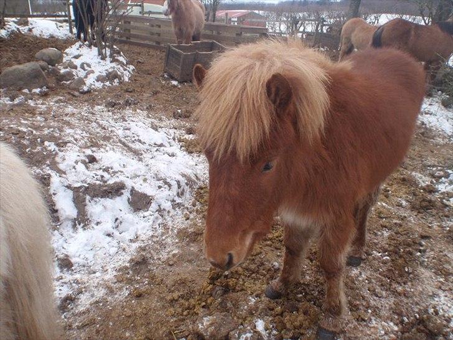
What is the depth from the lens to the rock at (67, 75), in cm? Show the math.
Opposite edges: (57, 79), (73, 73)
Actual size parallel to the image plane ≈ 33.4 cm
Size in the image = sqrt((73 - 57)^2 + (79 - 73)^2) = 17 px
Focal length ≈ 300 px
Distance from the camera = focal length * actual size / size in the image = 300 * 33.4 / 17 = 589.4 cm
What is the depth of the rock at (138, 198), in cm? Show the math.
Opposite edges: (129, 192), (151, 202)
Actual size parallel to the image plane ≈ 27.5 cm
Size in the image = sqrt((151 - 129)^2 + (202 - 192)^2) = 24 px
Distance from the camera = focal length * actual size / size in the image = 300 * 27.5 / 24 = 343.8 cm
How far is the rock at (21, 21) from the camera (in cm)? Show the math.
Opposite edges: (14, 21), (29, 21)
Actual size parallel to the image plane ≈ 38.6 cm
Size in the image = 29 - 14 = 15 px
Distance from the camera = focal length * actual size / size in the image = 300 * 38.6 / 15 = 772.0 cm
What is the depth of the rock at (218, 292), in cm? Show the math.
Opposite edges: (212, 292), (225, 292)
Actual size parallel to the image plane ≈ 11.8 cm
Size in the image = 225 - 212 = 13 px
Distance from the camera = focal length * actual size / size in the image = 300 * 11.8 / 13 = 272.3 cm
